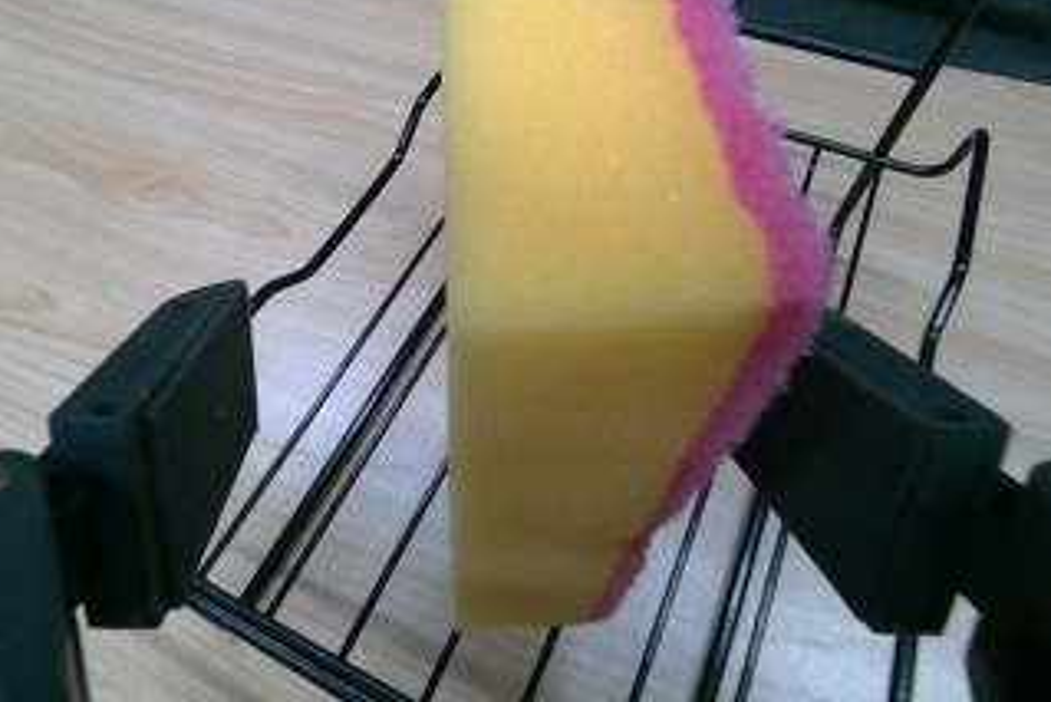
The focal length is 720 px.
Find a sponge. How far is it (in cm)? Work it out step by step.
Pixel: (637, 252)
Edges: (451, 270), (830, 265)
Size in the image = √((830 − 451)² + (270 − 265)²) = 379 px
Real size ≈ 2.9 cm
Distance = focal length × real size ÷ size in the image = 720 × 2.9 ÷ 379 = 5.5 cm
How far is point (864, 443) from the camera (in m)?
0.08
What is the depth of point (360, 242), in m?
0.25
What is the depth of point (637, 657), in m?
0.17
